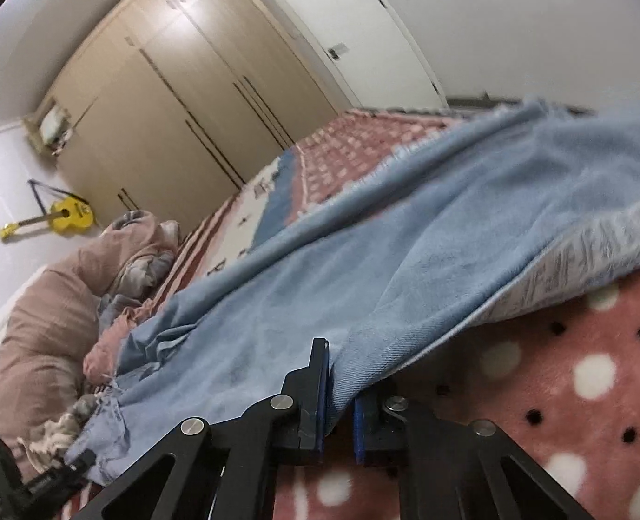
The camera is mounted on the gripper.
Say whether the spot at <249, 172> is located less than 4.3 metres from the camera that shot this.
yes
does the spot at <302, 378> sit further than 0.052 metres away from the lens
yes
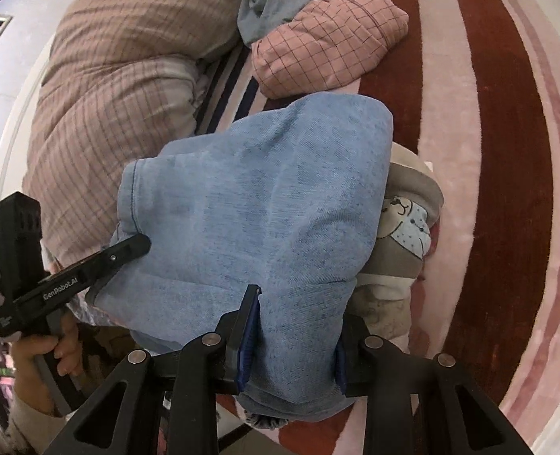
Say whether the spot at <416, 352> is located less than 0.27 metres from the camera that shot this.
yes
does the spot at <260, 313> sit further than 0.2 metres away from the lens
no
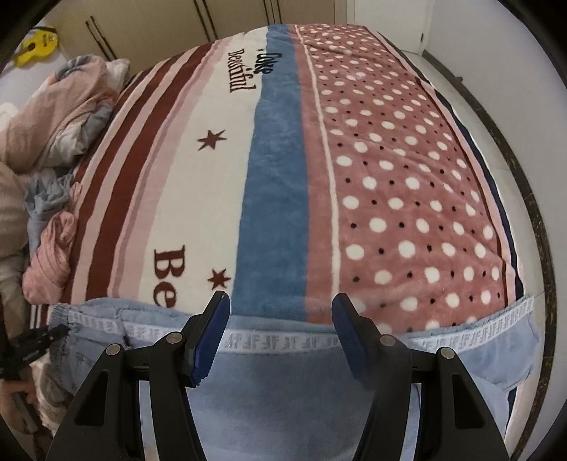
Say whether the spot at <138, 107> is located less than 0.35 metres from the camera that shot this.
no
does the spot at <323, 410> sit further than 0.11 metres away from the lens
yes
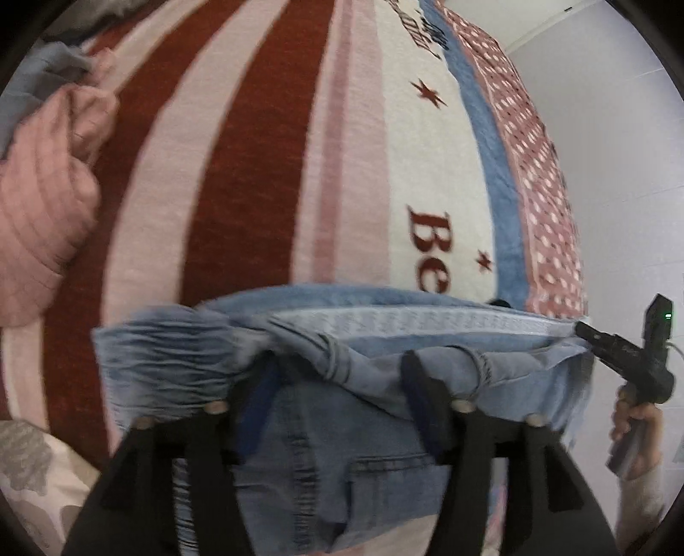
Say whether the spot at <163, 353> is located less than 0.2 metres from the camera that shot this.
yes
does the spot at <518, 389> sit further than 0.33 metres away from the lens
no
